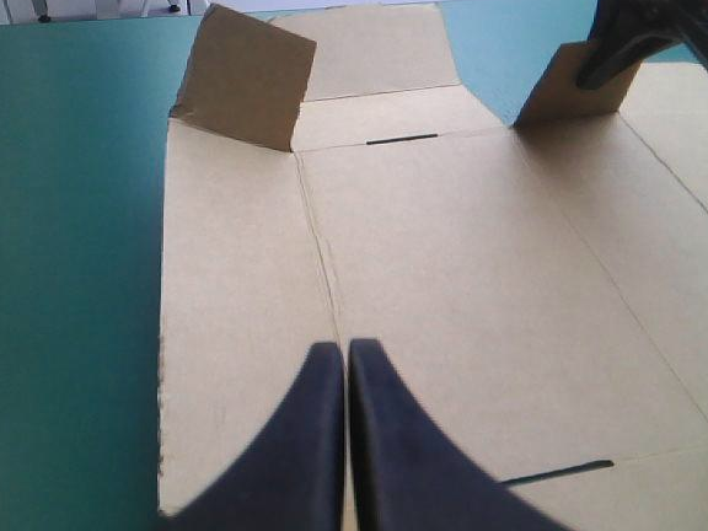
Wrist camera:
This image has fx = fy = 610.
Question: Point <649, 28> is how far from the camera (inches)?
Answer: 16.8

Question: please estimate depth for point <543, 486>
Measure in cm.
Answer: 28.0

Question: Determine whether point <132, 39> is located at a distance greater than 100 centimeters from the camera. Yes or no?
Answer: no

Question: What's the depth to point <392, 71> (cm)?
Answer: 52.2

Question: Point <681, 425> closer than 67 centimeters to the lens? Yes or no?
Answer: yes

